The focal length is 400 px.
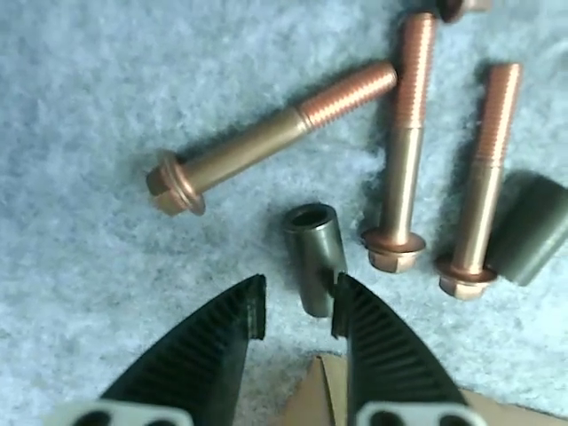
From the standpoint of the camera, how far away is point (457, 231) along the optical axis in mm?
135

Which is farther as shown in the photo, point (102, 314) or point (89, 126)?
point (102, 314)

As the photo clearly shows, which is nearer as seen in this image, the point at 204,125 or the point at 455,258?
the point at 204,125

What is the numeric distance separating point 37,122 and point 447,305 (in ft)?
0.488

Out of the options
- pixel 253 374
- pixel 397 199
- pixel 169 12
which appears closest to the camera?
pixel 169 12

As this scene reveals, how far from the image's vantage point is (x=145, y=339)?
0.470 ft

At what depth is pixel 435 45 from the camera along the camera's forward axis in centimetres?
11.2

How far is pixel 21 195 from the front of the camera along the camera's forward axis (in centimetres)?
11.6

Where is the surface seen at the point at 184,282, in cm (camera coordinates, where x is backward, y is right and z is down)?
(-13.5, -3.7, 2.3)

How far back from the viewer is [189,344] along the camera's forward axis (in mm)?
94

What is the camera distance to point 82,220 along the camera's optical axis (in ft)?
0.399

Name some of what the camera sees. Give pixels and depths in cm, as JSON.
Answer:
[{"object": "dark sleeve", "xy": [315, 253], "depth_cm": 12.1}]

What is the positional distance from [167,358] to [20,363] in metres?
0.088

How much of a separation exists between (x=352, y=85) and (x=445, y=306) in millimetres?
94

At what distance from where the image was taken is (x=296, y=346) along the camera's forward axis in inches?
6.05

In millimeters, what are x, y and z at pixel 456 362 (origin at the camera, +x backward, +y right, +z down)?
(-168, 68, 62)

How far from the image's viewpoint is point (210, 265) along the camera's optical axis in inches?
5.27

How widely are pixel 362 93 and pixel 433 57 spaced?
24 millimetres
